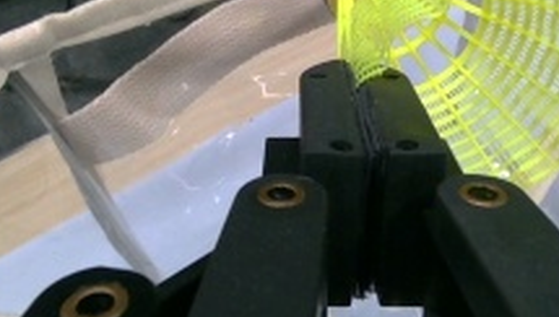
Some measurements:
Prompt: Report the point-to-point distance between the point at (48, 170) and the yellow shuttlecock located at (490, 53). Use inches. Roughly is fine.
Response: 13 in

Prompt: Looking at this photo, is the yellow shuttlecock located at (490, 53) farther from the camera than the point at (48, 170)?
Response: no

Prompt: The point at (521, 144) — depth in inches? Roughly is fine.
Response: 6 in

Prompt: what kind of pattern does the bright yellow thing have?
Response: it has an open grid pattern with ribs fanning outward.

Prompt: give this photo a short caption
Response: black gripper beside neon yellow mesh

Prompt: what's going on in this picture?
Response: a black gripper with its jaws together is next to a bright yellow mesh object, with a woven beige strip and a pale bluish surface behind it.

